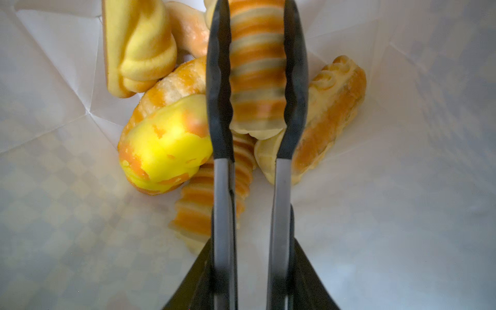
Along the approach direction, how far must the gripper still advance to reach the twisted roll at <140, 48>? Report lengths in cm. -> About 9.4 cm.
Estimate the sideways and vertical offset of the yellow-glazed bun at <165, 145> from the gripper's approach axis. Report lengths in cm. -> 6.7 cm to the left, 2.9 cm up.
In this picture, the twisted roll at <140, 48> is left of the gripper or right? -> Left.
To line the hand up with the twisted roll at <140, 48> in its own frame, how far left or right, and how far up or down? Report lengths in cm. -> 8.6 cm to the left, 9.3 cm up.
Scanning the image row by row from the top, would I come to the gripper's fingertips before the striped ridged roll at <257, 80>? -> No.
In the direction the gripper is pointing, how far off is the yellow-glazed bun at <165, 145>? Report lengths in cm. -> About 6.5 cm.
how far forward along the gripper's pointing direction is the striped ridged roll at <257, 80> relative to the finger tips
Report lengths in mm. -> About 59 mm.
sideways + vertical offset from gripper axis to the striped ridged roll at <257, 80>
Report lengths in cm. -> 0.6 cm to the right, 7.5 cm up.
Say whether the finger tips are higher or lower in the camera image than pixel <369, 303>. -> Higher.
